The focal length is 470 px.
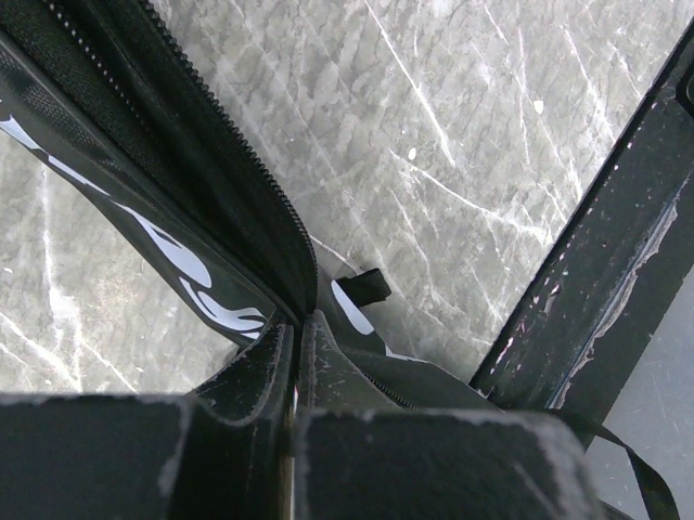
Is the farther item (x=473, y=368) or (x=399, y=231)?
(x=473, y=368)

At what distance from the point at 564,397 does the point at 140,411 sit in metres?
0.397

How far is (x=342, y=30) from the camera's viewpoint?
0.964ft

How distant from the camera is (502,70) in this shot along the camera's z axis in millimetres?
332

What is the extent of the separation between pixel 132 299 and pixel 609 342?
0.356m

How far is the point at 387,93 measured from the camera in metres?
0.307

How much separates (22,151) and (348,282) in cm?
20.2

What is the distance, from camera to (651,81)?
37.5 cm

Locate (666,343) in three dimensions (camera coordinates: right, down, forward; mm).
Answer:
(267, 71, 402)

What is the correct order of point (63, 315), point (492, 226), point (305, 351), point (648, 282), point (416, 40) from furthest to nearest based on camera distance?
point (648, 282)
point (492, 226)
point (416, 40)
point (63, 315)
point (305, 351)

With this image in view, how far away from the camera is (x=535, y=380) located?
0.365 m

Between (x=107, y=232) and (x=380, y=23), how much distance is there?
0.213 metres

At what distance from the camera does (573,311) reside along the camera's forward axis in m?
0.370

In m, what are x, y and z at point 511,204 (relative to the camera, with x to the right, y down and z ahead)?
(0.119, -0.040, 0.345)

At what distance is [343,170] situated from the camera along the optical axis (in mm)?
303

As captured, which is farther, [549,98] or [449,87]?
[549,98]

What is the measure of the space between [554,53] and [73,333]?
37.2 cm

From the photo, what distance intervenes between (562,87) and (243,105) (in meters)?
0.233

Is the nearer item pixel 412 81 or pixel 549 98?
pixel 412 81

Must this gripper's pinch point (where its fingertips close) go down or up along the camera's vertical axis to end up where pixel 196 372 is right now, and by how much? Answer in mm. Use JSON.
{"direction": "down", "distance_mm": 51}

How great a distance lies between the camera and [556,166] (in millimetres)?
354

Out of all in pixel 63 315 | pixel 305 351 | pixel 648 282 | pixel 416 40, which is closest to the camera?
pixel 305 351

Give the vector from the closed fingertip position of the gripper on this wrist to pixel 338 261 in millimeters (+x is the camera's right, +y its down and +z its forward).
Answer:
(8, -17, 159)

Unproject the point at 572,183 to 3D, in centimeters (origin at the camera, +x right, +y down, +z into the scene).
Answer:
(16.9, -5.8, 36.0)

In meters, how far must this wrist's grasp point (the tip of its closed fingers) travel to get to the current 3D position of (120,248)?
0.168

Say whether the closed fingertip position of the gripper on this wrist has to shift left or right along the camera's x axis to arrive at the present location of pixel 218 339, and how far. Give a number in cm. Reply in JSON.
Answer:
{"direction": "left", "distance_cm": 6.7}

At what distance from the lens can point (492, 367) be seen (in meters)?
0.354
